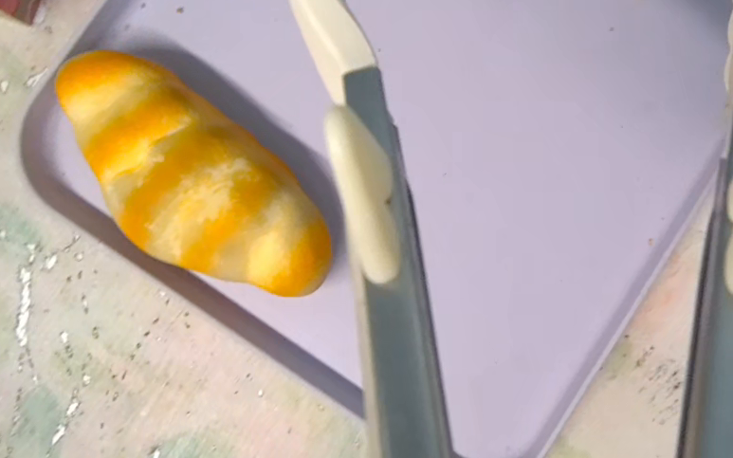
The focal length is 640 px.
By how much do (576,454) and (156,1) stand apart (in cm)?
28.1

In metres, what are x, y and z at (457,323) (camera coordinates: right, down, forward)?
(0.046, 0.043, 0.311)

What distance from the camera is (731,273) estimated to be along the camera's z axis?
2.74 inches

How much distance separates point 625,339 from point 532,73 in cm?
13.3

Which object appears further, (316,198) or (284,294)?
(316,198)

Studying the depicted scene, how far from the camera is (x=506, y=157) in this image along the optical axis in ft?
1.01

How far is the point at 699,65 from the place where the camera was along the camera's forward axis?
29.3 cm

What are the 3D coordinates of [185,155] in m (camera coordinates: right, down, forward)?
(-0.067, -0.028, 0.291)

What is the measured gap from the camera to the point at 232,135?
30.2 cm

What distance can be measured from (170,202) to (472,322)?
0.451 ft

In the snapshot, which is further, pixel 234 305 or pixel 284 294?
pixel 234 305

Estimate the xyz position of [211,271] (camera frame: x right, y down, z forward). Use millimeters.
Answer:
(-59, 17, 299)

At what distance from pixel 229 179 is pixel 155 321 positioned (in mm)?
82

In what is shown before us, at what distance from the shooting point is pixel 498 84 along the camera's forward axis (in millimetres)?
307

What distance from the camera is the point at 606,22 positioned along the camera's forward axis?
29.9 centimetres

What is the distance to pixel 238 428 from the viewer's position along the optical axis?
330 millimetres

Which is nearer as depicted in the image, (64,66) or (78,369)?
(64,66)

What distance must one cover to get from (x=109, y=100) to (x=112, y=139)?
0.02m

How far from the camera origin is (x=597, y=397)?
30.4 centimetres

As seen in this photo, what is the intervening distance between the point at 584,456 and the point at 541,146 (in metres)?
0.15

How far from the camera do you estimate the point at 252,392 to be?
329 mm
